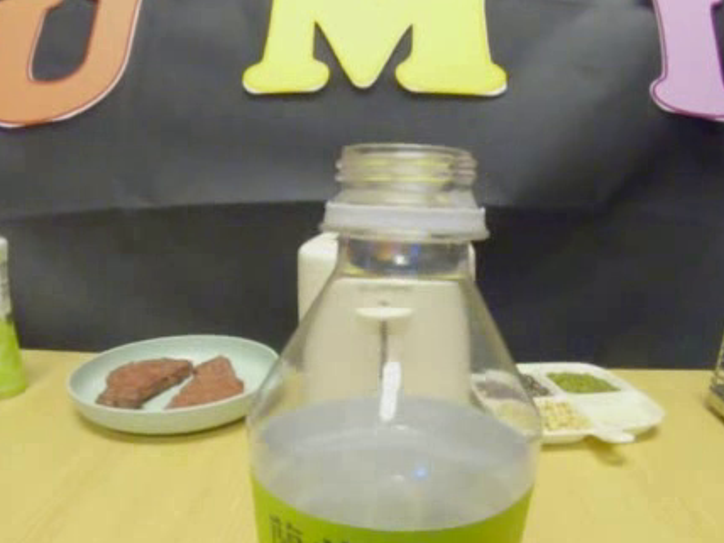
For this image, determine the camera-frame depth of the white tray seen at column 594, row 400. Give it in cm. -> 43.1 centimeters.
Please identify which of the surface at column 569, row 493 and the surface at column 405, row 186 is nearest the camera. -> The surface at column 405, row 186.
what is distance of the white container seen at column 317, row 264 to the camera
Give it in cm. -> 35.9 centimeters.
